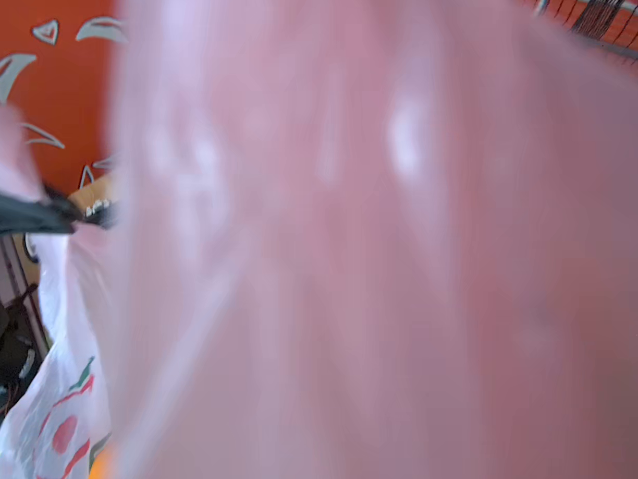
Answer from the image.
1. Depth reading at point <40, 66>?
A. 7.8 in
B. 20.6 in
C. 4.8 in
D. 12.7 in
B
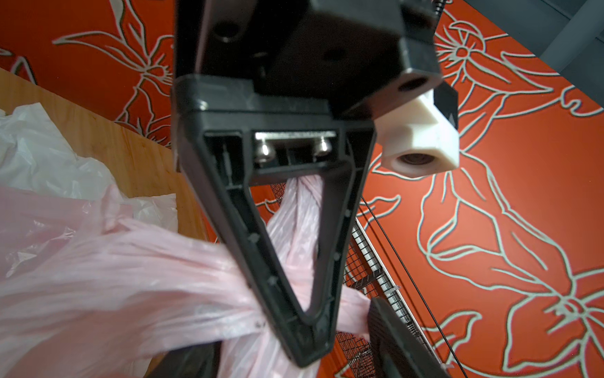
2. Depth reading at point <334, 48>?
A. 1.2 in
B. 0.6 in
C. 2.5 in
C
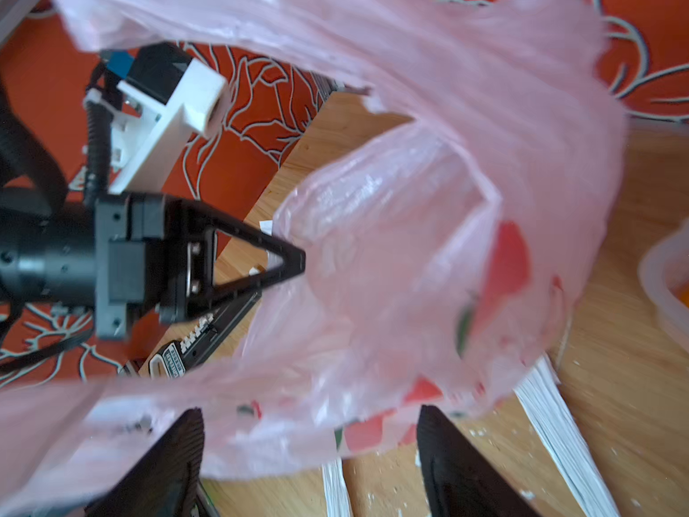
3. Depth reading at point <480, 434>?
A. 62.6 in
B. 132.5 in
C. 29.6 in
D. 14.0 in
D
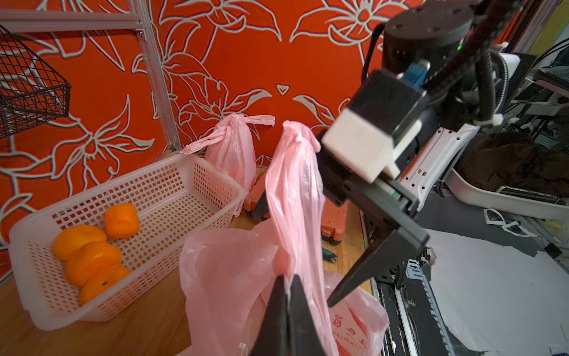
4. Depth reading at point <151, 315>?
A. 26.7 in
B. 14.0 in
C. 51.0 in
D. 7.3 in
B
